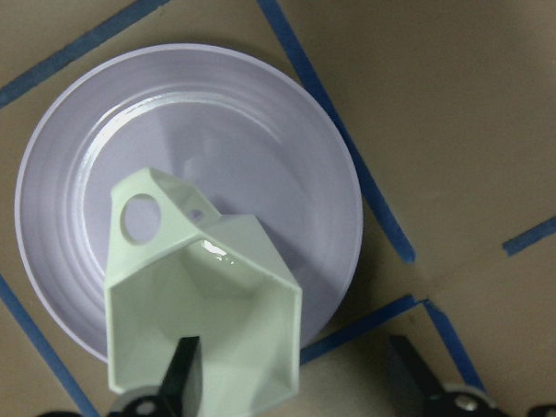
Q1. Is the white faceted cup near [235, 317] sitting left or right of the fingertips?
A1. left

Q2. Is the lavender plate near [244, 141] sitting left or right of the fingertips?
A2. left

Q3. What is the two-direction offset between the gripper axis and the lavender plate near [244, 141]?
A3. 2.4 centimeters left and 8.1 centimeters up

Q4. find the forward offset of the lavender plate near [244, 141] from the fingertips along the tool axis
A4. 10.4 centimeters

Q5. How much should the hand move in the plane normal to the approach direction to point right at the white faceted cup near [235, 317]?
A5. 3.0 centimeters left and 2.3 centimeters down

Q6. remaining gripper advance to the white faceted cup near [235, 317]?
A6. 9.0 centimeters

